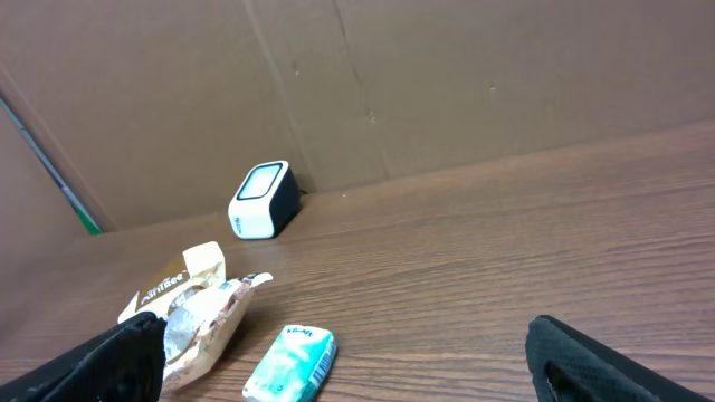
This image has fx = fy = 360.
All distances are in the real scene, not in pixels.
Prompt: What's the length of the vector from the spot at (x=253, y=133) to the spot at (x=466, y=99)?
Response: roughly 0.390 m

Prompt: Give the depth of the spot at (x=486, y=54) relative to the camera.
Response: roughly 0.523 m

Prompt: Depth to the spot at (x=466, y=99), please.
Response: roughly 0.560 m

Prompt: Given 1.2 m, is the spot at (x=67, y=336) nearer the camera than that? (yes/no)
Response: yes

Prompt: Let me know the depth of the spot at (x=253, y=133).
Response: roughly 0.691 m

